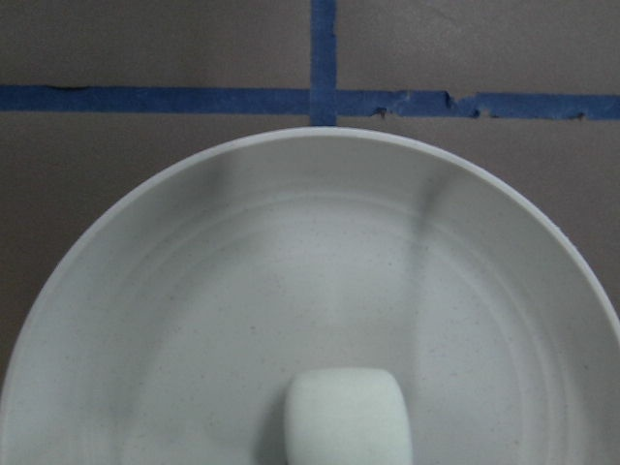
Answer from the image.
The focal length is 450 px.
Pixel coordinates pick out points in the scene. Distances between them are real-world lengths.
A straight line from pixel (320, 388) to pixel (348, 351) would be 2 cm long.
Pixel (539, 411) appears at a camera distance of 17 cm.
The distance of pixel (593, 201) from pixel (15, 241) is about 22 cm.
